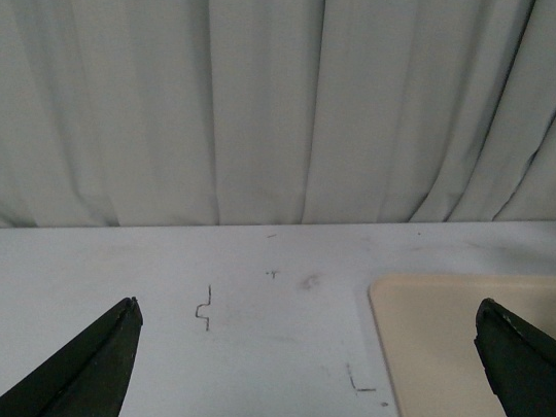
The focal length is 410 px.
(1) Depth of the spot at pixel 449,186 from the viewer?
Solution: 22.8 in
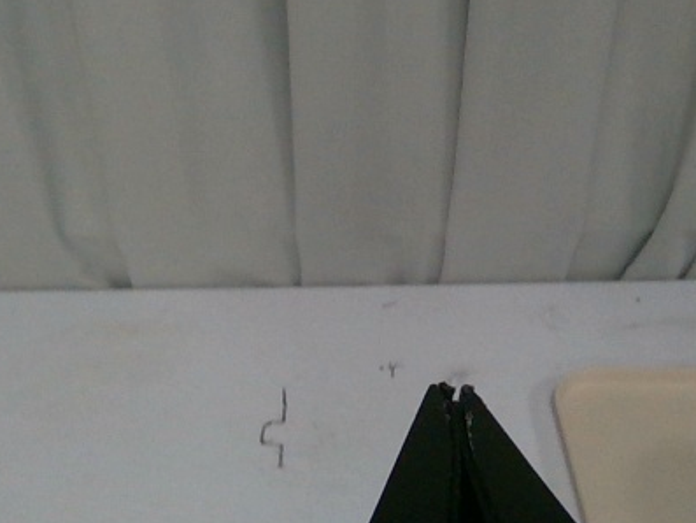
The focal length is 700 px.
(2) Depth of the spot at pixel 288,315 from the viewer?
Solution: 22.9 in
